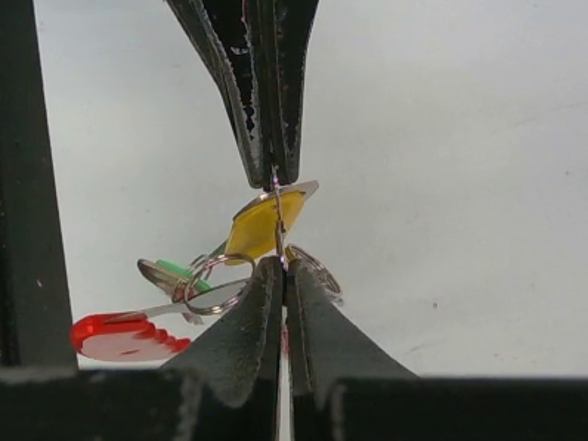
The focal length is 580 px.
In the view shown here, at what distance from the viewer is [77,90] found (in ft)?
1.362

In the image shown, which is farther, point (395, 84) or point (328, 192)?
point (395, 84)

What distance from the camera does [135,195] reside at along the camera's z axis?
1.312 ft

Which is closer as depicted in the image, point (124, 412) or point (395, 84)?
point (124, 412)

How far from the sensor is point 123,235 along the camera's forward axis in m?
0.389

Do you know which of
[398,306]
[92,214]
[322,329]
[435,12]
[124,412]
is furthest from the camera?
[435,12]

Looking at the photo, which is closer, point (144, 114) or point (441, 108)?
point (144, 114)

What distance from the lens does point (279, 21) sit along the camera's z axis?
13.1 centimetres

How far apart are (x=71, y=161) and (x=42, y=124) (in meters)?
0.036

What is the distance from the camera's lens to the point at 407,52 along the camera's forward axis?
49.6cm

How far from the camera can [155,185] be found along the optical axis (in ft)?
1.331

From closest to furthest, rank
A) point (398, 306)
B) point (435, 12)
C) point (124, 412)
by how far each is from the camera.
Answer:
point (124, 412)
point (398, 306)
point (435, 12)

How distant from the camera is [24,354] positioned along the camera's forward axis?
35.3 cm

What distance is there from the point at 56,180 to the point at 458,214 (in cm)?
29.8

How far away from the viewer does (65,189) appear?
1.281 ft

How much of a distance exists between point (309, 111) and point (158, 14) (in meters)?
0.142

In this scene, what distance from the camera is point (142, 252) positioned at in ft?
1.273

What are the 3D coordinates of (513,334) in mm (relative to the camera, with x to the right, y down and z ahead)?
(162, 84, 430)

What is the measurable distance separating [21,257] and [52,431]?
0.375 metres

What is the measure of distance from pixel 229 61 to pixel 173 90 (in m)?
0.312

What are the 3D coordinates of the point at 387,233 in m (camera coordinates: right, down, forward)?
(0.070, 0.010, 0.434)

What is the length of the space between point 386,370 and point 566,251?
43.9 cm

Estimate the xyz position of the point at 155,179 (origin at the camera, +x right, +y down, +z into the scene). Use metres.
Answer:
(-0.098, -0.029, 0.407)
